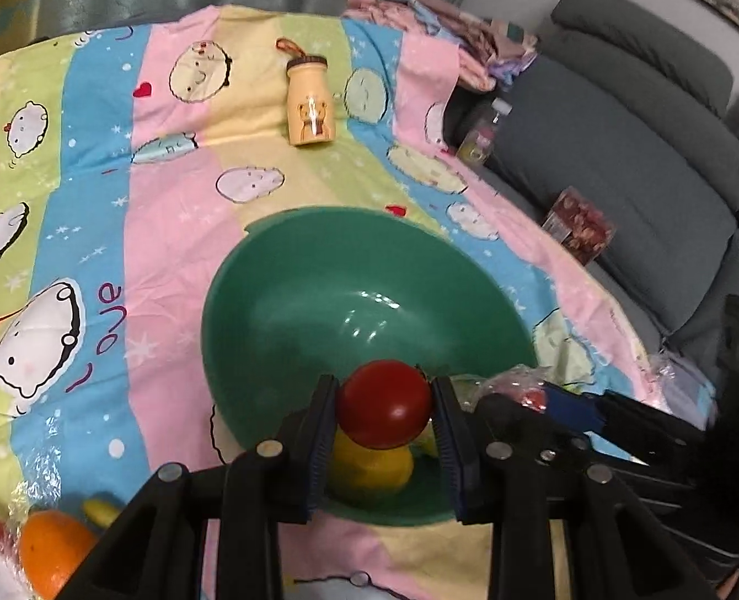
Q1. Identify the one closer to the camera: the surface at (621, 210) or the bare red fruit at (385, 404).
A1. The bare red fruit at (385, 404)

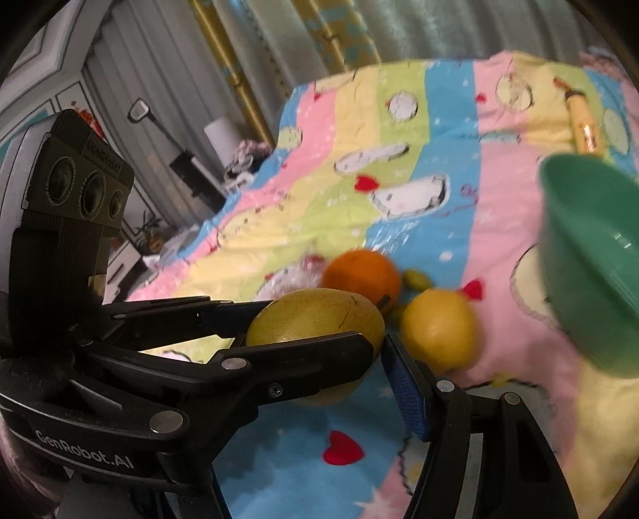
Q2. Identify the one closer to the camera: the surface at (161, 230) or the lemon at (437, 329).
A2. The lemon at (437, 329)

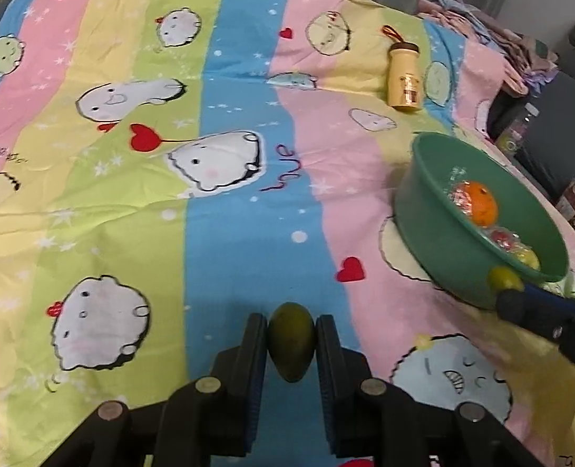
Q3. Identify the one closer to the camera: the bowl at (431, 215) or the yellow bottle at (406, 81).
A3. The bowl

